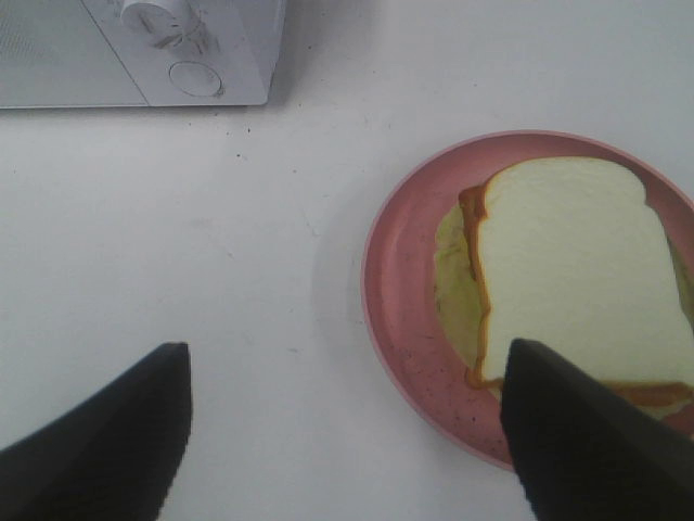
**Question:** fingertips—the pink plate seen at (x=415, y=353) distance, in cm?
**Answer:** My estimate: 21.3 centimeters.

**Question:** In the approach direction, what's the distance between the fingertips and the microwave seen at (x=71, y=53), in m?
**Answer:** The microwave seen at (x=71, y=53) is 0.295 meters ahead.

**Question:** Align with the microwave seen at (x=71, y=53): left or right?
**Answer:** I'm going with left.

